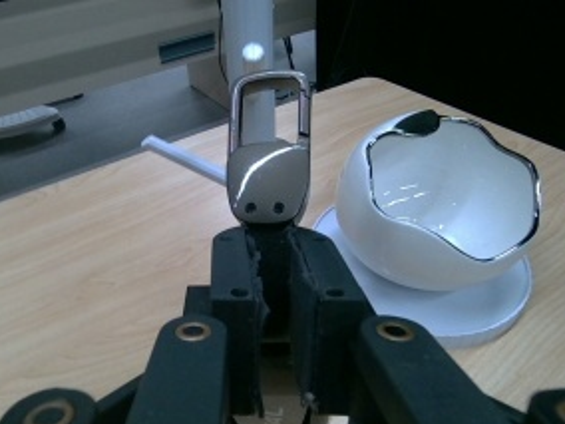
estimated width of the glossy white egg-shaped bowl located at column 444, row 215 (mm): 122
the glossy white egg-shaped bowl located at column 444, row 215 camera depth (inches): 14
